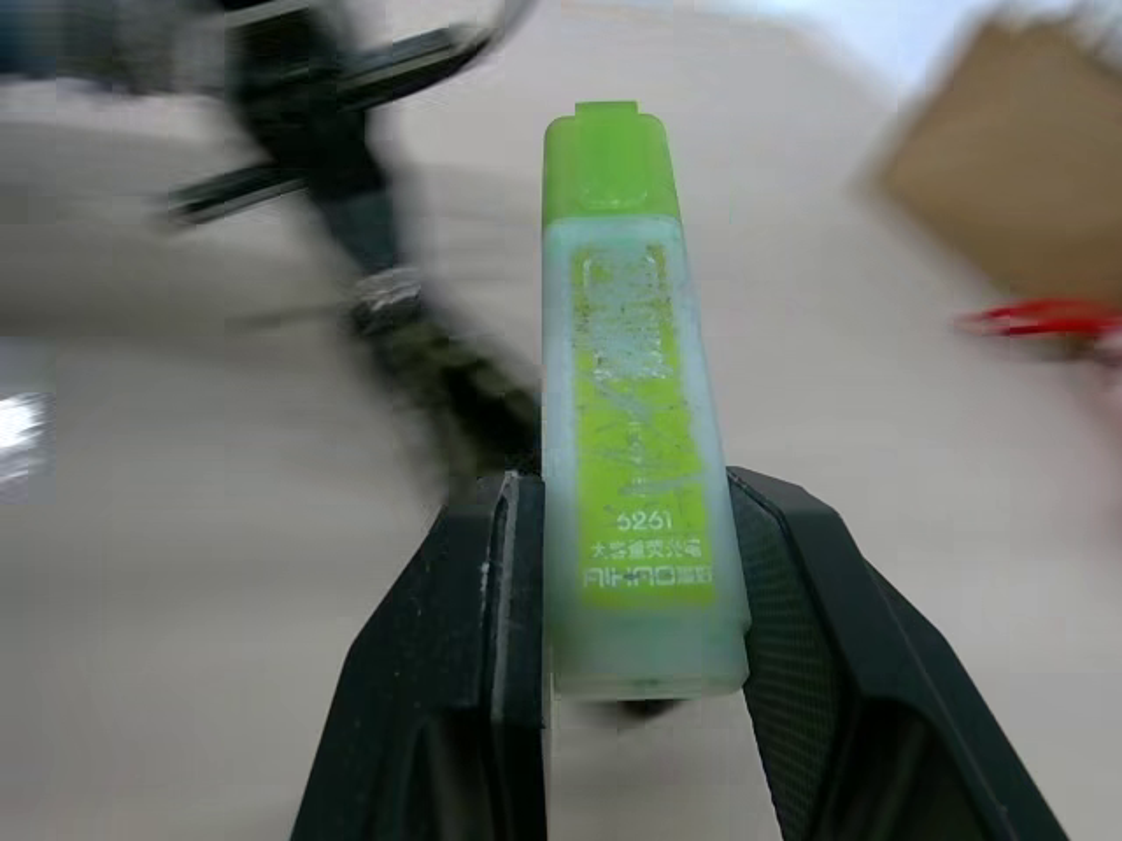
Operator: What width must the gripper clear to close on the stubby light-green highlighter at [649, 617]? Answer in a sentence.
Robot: Side to side, the width of the stubby light-green highlighter at [649, 617] is about 0.023 m.
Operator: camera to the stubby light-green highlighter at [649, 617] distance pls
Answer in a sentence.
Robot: From the viewpoint of this photo, the stubby light-green highlighter at [649, 617] is 0.077 m away.
